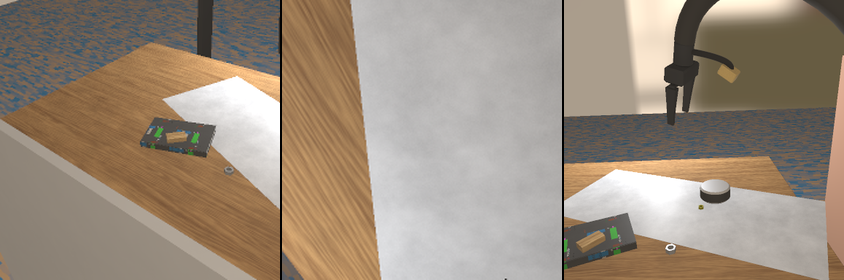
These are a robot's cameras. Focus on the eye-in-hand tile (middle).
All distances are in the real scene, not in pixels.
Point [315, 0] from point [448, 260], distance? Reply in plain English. The distance is about 0.267 metres.
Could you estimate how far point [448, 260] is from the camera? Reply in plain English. Somewhere near 0.480 metres.
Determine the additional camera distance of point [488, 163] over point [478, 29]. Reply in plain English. It's 0.061 metres farther away.
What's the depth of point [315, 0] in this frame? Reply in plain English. Roughly 0.356 metres.
